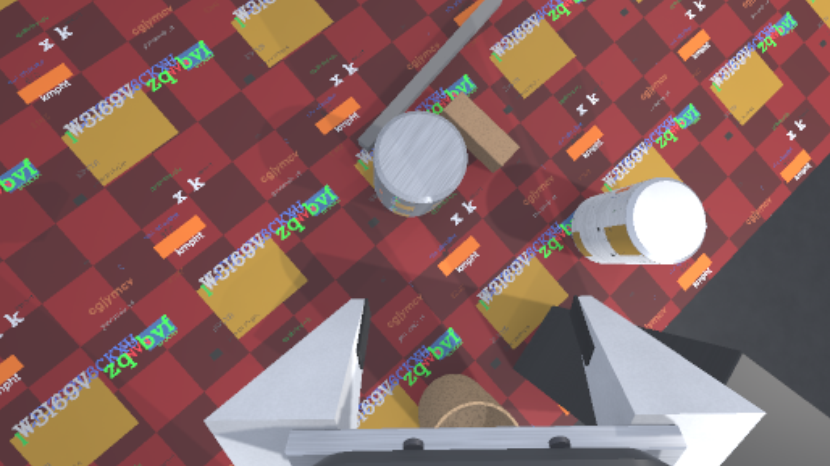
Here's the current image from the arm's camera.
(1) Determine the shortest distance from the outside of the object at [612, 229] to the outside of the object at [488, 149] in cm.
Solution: ~9.2 cm
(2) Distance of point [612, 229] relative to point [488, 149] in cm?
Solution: ~13.7 cm
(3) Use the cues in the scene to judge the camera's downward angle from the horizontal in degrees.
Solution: ~84 degrees
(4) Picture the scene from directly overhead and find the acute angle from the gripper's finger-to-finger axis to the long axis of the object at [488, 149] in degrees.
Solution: ~43 degrees
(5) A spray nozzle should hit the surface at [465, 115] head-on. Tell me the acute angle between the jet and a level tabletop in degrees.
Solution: ~89 degrees
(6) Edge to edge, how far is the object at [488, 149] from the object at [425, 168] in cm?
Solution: ~3.0 cm
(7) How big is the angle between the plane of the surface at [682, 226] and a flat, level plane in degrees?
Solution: ~0 degrees
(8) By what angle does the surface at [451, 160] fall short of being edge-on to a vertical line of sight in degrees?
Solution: ~90 degrees
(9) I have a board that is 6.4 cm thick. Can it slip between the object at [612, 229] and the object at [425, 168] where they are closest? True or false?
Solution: true
